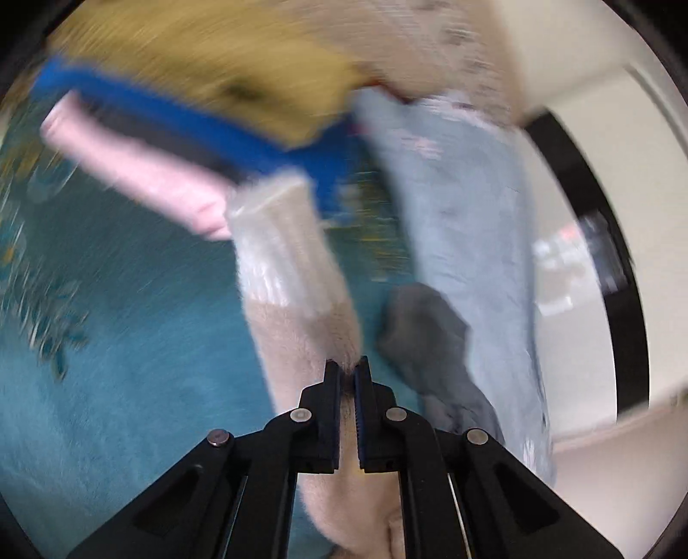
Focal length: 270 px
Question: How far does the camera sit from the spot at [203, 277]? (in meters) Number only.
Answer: 0.204

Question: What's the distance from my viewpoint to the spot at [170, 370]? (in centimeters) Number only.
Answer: 15.9

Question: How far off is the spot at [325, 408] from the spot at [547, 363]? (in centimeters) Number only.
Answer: 177.5

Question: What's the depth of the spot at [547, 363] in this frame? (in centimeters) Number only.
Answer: 124.4

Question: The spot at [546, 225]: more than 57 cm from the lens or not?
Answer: Yes

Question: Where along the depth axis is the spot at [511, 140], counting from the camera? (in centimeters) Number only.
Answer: 70.0

